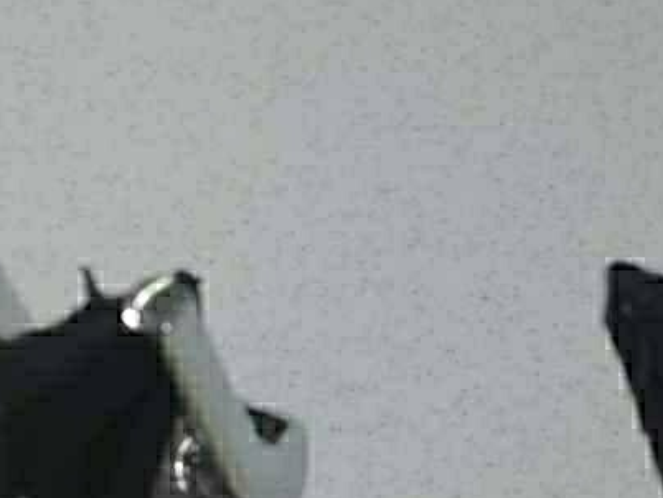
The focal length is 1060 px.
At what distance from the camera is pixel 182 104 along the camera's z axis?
535mm

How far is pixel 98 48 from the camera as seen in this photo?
1.852 ft

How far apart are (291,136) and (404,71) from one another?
0.07m

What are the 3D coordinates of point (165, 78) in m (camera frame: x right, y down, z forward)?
(-0.083, -0.087, 0.547)

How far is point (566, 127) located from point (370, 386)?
16.7cm

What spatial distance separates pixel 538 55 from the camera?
0.54 m

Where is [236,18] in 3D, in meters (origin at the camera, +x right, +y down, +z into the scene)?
(-0.050, -0.123, 0.571)

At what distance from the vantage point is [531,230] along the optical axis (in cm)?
47.0

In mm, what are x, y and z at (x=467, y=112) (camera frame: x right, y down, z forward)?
(66, -67, 516)

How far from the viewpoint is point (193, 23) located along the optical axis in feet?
1.88

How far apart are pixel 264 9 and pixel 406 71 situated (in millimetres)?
91

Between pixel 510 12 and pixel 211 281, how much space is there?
0.22m

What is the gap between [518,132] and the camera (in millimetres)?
506

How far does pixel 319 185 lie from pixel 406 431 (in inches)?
5.25

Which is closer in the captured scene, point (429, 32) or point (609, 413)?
point (609, 413)

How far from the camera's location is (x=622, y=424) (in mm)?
409

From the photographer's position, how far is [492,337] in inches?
17.31

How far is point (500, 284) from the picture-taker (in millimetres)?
455

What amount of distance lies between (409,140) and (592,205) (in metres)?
0.09
